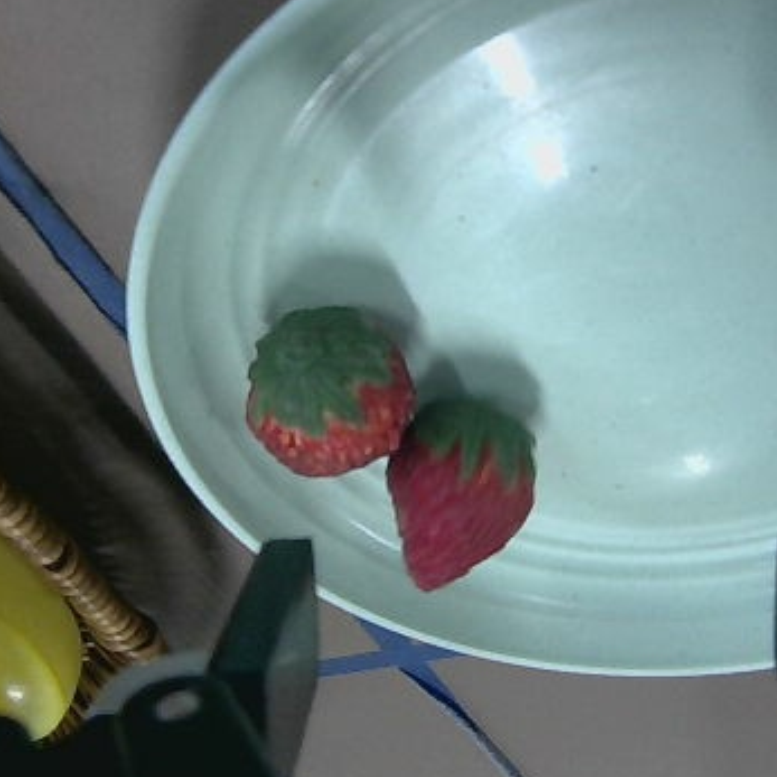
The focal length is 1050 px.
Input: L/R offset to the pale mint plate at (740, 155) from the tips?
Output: My estimate is 3.2 cm right.
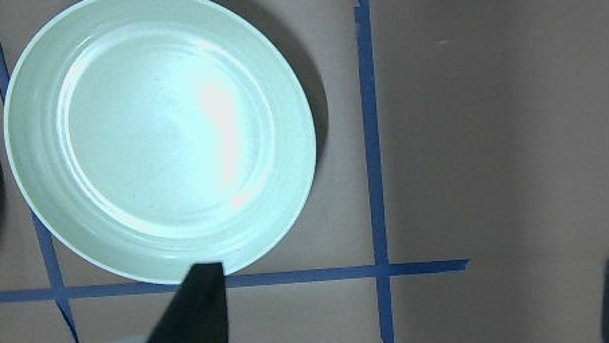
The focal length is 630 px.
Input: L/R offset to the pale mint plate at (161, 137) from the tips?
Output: My estimate is 15.4 cm left.
